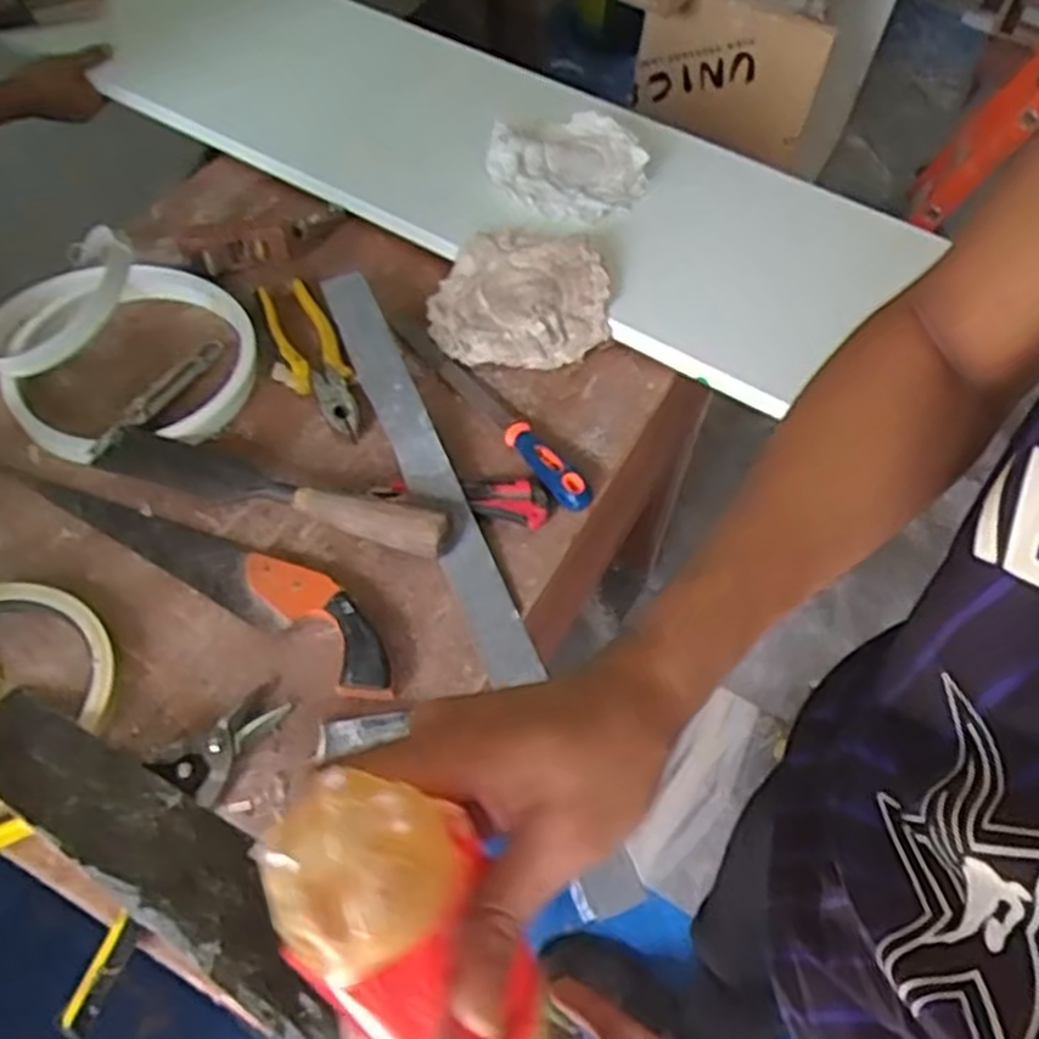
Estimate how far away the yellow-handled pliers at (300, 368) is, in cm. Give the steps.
Opposite edges: (291, 285), (357, 439)
Real span across the view ≈ 16.4 cm
Span in the image = √((357 − 291)² + (439 − 285)²) = 168 px
Focal length ≈ 910 px
Distance from the camera = focal length × real span / span in the image = 910 × 16.4 / 168 = 88.8 cm
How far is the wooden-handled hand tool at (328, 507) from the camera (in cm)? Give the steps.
Opposite edges: (109, 444), (447, 539)
Real span across the view ≈ 29.1 cm
Span in the image = √((447 − 109)² + (539 − 444)²) = 351 px
Distance from the camera = focal length × real span / span in the image = 910 × 29.1 / 351 = 75.4 cm
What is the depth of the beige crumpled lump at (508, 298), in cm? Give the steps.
Opposite edges: (428, 300), (611, 298)
Real span across the view ≈ 18.6 cm
Span in the image = √((611 − 428)² + (300 − 298)²) = 183 px
Distance from the camera = focal length × real span / span in the image = 910 × 18.6 / 183 = 92.5 cm
